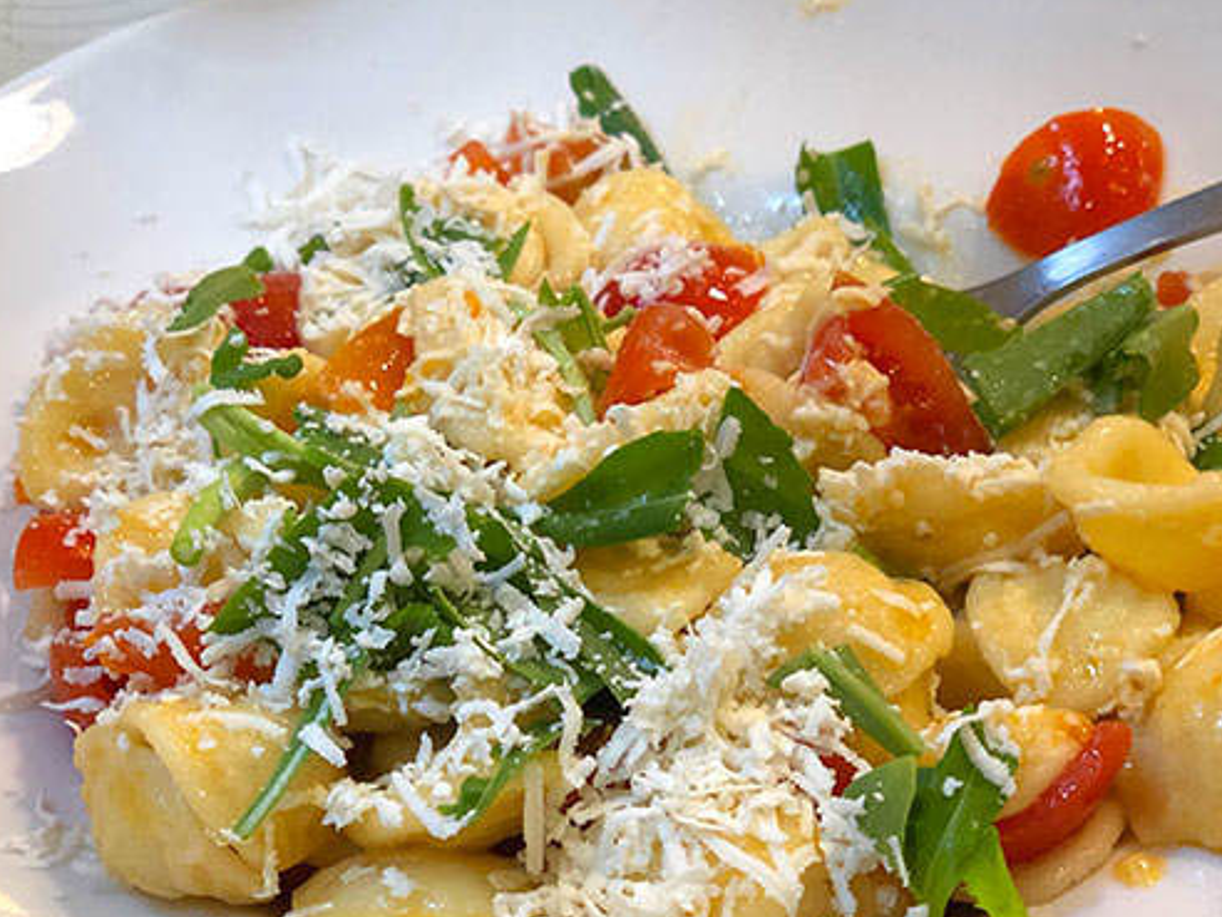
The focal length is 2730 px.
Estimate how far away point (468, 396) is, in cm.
35.9
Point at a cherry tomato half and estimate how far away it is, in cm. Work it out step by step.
Pixel: (905, 381)
Opposite edges: (825, 321), (987, 451)
Apparent size = sqrt((987 - 825)^2 + (451 - 321)^2) = 208 px
Physical size ≈ 2.8 cm
Depth = focal length * physical size / apparent size = 2730 * 2.8 / 208 = 36.7 cm
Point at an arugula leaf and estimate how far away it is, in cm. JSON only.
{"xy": [959, 846], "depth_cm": 31.4}
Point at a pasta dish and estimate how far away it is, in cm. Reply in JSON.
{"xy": [748, 590], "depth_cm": 34.2}
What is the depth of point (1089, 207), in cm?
41.0
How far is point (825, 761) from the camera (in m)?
0.332
